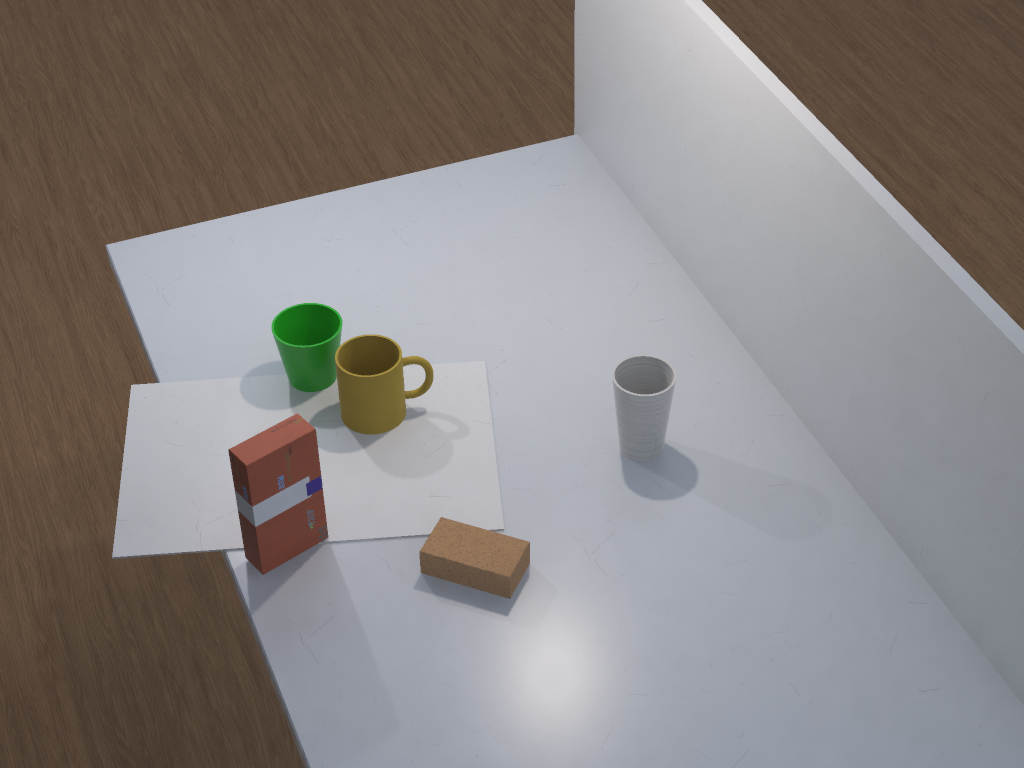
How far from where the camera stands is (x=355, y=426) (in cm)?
224.7

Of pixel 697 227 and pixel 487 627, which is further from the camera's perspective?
pixel 697 227

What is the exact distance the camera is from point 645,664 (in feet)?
6.456

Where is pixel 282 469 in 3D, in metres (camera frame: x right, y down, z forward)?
(-0.248, 0.092, 2.005)

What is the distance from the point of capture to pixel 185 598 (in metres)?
3.028

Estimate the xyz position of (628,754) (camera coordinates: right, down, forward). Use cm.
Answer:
(11.8, 37.5, 187.8)

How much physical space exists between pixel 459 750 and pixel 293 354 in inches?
23.38

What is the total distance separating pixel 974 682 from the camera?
6.368 feet

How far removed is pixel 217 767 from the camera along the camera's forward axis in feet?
9.074

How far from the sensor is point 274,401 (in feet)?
7.541

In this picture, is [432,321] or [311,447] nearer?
[311,447]

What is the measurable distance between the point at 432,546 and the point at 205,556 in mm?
1130

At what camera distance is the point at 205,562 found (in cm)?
308.9

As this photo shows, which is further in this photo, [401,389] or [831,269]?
[401,389]

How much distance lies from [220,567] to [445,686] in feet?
3.948

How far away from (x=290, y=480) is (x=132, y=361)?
5.088ft

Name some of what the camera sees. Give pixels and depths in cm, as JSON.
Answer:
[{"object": "mug", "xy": [375, 383], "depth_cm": 219.7}]

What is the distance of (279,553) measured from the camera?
207.2 cm
